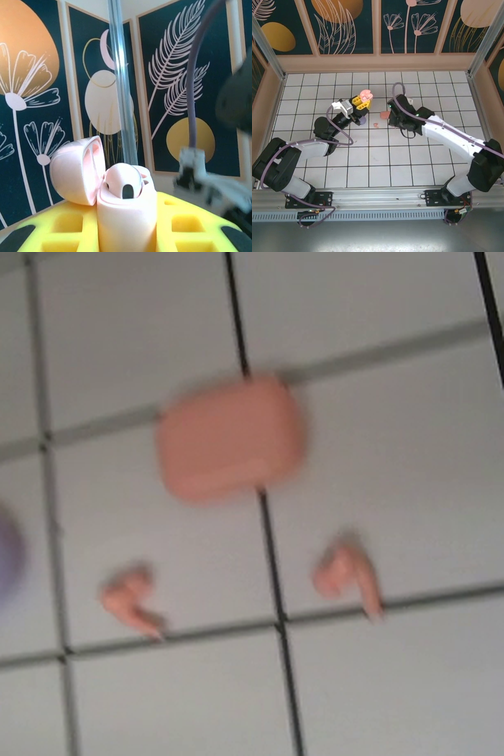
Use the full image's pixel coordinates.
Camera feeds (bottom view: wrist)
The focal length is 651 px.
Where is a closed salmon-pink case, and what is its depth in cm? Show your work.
Location: (230, 440)
Opposite edges: (160, 459), (303, 417)
Size in the image = sqrt((303 - 160)^2 + (459 - 417)^2) = 149 px
Real size: about 6.0 cm
Distance from the camera = focal length * real size / size in the image = 651 * 6.0 / 149 = 26.2 cm
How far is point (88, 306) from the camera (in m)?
0.307
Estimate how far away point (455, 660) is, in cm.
23.8
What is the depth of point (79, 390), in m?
0.303
